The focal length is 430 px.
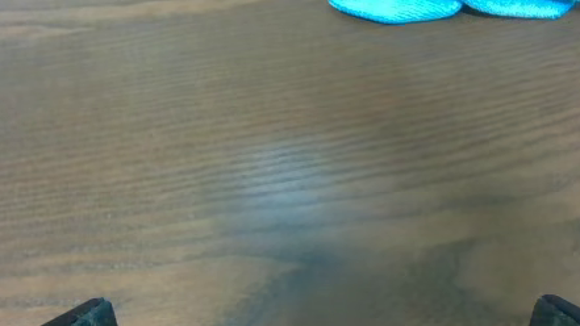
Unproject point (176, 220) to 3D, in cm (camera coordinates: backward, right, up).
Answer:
(-20.6, -5.3, -2.7)

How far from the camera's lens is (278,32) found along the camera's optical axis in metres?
0.27

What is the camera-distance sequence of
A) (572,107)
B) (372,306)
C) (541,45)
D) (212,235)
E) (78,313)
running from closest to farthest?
1. (78,313)
2. (372,306)
3. (212,235)
4. (572,107)
5. (541,45)

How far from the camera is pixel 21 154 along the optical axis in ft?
0.77

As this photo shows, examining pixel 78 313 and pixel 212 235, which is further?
pixel 212 235

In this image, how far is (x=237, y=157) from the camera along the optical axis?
0.22 meters

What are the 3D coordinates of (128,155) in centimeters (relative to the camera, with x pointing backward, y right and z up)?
(-22.8, -8.4, 0.4)

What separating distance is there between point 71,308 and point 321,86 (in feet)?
0.54

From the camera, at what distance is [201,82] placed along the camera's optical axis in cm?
25.1

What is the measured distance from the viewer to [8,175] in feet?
0.74

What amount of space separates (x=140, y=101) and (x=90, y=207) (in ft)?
0.22

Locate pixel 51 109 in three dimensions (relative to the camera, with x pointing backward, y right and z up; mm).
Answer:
(-248, -133, 30)

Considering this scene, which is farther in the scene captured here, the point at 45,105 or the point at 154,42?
the point at 154,42

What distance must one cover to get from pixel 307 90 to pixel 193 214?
9.4 centimetres

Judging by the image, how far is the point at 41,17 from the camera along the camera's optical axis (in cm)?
29.1

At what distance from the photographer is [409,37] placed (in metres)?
0.26

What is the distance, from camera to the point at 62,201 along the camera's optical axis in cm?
21.6

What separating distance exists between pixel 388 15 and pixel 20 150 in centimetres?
22.1

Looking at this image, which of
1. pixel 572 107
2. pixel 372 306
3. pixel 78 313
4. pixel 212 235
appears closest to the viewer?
pixel 78 313

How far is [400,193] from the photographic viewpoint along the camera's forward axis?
0.20m

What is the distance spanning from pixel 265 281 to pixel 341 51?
144mm

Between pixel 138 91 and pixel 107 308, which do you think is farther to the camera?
pixel 138 91
